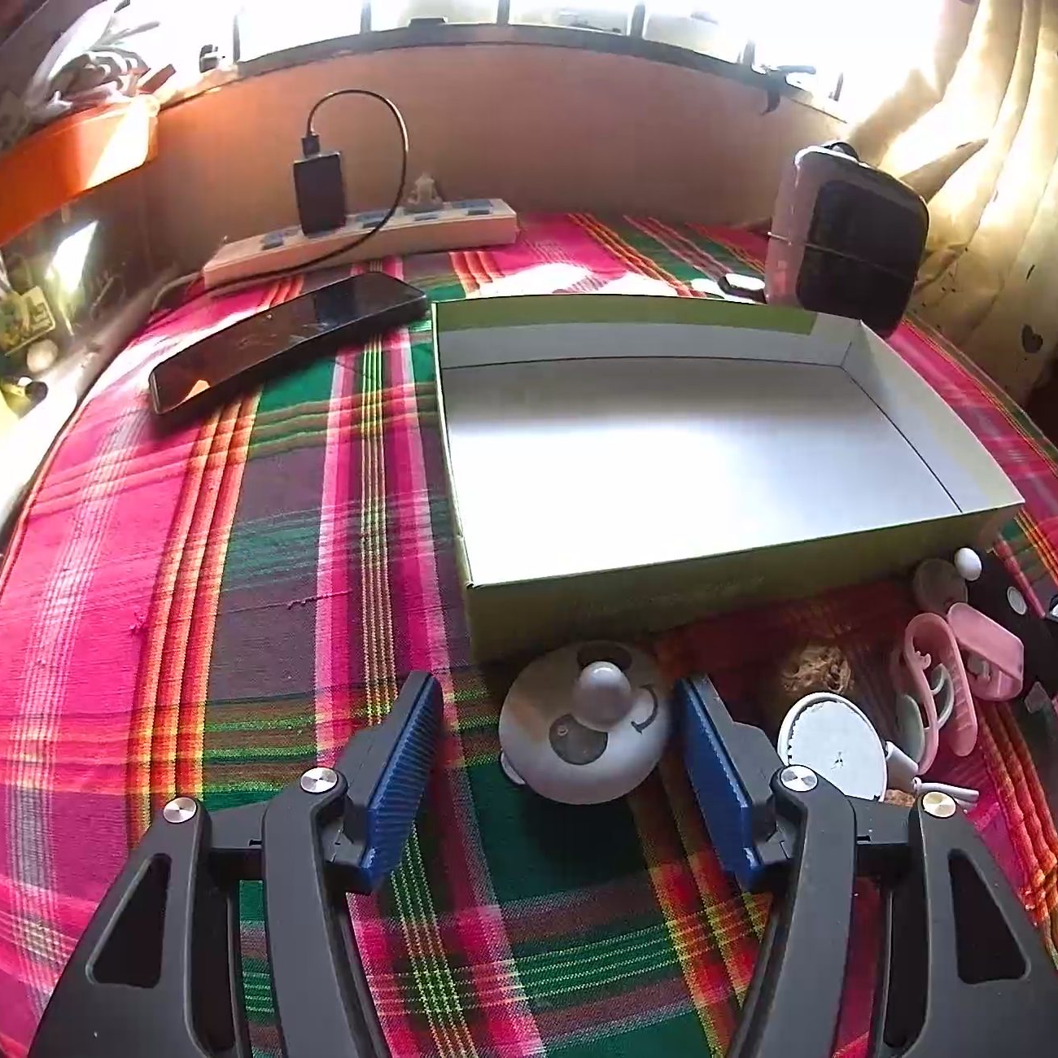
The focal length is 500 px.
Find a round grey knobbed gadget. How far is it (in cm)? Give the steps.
Location: (586, 733)
Edges: (498, 722), (670, 722)
Size in the image = 670 - 498 = 172 px
Physical size ~ 4.0 cm
Distance from the camera = focal length * physical size / size in the image = 500 * 4.0 / 172 = 11.6 cm
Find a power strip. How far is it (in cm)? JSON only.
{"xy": [362, 241], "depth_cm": 30.1}
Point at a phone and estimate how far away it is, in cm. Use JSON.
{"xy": [289, 338], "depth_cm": 21.4}
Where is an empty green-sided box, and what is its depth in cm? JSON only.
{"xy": [688, 456], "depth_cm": 19.0}
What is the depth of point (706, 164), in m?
0.43
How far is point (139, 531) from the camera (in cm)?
14.9
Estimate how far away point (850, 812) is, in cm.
6.2
